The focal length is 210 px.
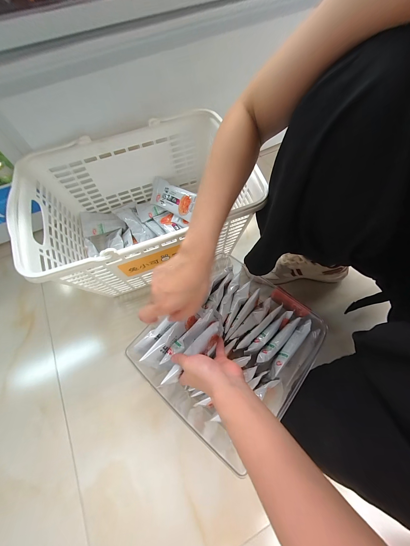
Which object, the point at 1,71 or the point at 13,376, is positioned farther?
the point at 13,376

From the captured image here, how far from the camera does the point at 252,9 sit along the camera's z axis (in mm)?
406

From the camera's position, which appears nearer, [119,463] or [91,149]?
[119,463]

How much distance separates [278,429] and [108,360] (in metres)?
0.398

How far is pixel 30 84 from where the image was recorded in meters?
0.376

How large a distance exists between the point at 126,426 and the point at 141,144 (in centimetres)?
61.3

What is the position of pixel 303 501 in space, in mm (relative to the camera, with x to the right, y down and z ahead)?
(80, 184, 173)

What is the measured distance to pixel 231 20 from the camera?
15.89 inches

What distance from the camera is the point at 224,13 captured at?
0.394m

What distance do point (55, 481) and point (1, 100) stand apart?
690 millimetres

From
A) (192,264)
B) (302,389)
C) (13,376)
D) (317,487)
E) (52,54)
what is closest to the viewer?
(317,487)

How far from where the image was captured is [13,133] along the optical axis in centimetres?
39.9

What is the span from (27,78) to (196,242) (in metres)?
0.444

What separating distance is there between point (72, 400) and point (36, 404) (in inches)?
3.09

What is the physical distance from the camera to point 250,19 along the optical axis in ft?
1.376

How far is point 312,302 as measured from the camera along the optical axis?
1.780ft

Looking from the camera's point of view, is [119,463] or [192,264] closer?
[192,264]

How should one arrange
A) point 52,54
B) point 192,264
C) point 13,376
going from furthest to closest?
point 13,376 > point 52,54 > point 192,264

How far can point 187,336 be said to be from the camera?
1.216ft

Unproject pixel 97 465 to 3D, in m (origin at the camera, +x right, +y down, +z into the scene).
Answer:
(-0.205, 0.365, 0.408)

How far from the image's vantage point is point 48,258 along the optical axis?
0.390 metres

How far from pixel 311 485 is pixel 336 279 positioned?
1.494 ft

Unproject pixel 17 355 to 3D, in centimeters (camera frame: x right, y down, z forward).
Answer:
(-45.8, 19.9, 51.7)
